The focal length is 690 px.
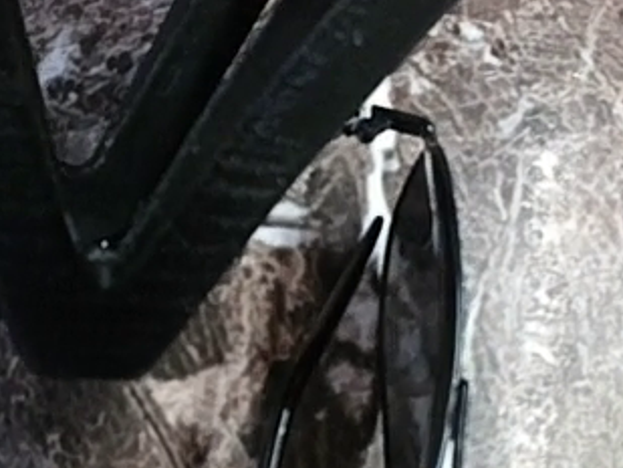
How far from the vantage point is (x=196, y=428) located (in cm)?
12.1

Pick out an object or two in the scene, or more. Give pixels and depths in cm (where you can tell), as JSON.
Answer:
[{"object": "dark white-veined marble-look tabletop", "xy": [621, 303], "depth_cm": 12.9}, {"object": "thin black wire-frame sunglasses", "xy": [414, 400]}]

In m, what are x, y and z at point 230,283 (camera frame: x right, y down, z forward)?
(-0.015, 0.009, 0.129)

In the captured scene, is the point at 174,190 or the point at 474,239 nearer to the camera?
the point at 174,190

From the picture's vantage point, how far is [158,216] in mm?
69

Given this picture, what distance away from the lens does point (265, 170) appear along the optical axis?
2.67 inches

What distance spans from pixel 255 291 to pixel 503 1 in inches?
3.39

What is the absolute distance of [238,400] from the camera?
0.123 m

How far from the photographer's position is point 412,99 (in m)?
0.141

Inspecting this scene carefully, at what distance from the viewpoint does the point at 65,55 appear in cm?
14.3

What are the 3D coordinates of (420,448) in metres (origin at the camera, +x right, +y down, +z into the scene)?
(0.020, 0.038, 0.118)

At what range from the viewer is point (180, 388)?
123mm

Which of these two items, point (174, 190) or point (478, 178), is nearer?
point (174, 190)

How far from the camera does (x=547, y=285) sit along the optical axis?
0.130 m

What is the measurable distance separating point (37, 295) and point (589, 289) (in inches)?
4.11

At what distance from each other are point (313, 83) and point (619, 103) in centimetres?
10.6

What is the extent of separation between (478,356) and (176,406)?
0.057 metres

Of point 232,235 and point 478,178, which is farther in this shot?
point 478,178
